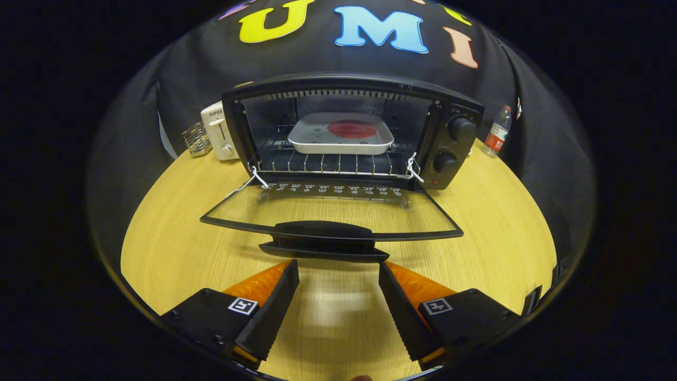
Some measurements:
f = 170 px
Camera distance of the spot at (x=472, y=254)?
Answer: about 0.174 meters
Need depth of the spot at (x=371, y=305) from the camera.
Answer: about 0.137 meters
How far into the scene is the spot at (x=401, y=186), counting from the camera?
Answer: about 0.247 meters
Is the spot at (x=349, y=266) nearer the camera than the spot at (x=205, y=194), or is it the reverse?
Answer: the spot at (x=349, y=266)
